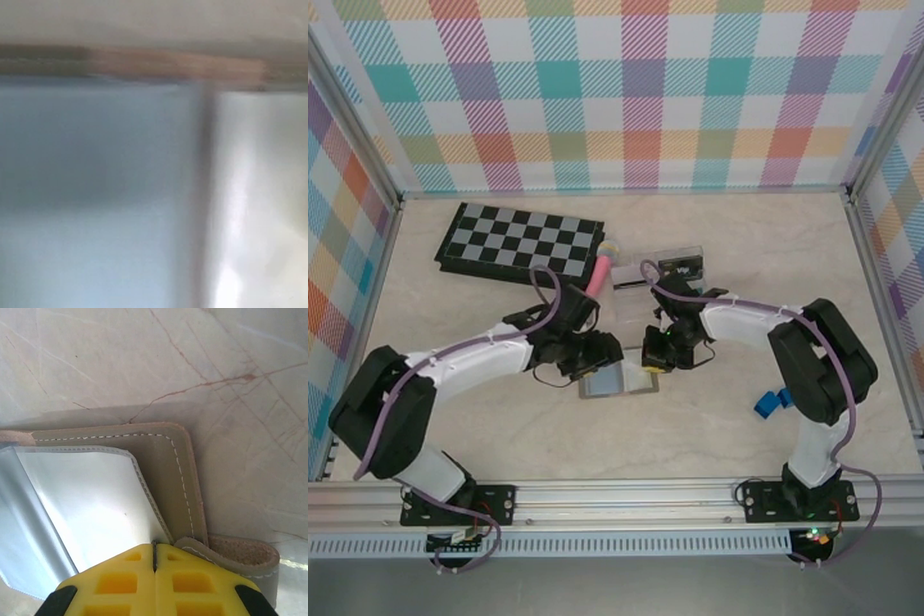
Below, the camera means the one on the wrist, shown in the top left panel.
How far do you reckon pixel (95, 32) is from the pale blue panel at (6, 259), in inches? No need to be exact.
Approximately 2 in
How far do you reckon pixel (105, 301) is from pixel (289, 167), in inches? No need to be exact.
Approximately 2 in
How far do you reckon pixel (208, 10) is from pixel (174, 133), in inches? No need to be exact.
Approximately 1 in
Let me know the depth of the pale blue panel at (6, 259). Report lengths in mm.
Approximately 119 mm
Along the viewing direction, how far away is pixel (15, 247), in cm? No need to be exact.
Approximately 12 cm
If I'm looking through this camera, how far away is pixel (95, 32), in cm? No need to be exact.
Approximately 12 cm
